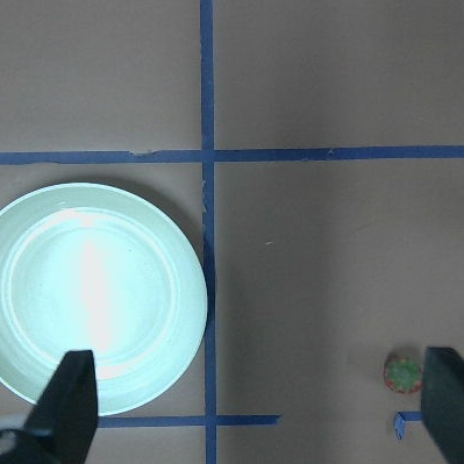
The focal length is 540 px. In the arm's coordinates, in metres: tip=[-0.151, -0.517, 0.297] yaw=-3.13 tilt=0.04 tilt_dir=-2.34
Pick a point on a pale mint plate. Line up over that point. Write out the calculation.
Pale mint plate: pixel (81, 265)
Going straight down, the gripper lands at: (229, 216)
Gap right in the picture ≈ -0.123 m
Gap up in the picture ≈ -0.040 m
Picture right, in the arm's axes = (cos(yaw), sin(yaw)) = (cos(-3.13), sin(-3.13)) = (-1.000, -0.012)
Picture up, in the arm's axes = (-sin(yaw), cos(yaw)) = (0.012, -1.000)
Move = gap right · picture right + gap up · picture up = -0.123 · (-1.000, -0.012) + (-0.040) · (0.012, -1.000) = (0.123, 0.041) m
Goal = tip + move = (-0.151, -0.517) + (0.123, 0.041) = (-0.028, -0.476) m
Length of the move = √(0.123² + 0.041²) = 0.130 m
Lined up before the move (within 0.02 m)? 0.130 ≥ 0.02, so no
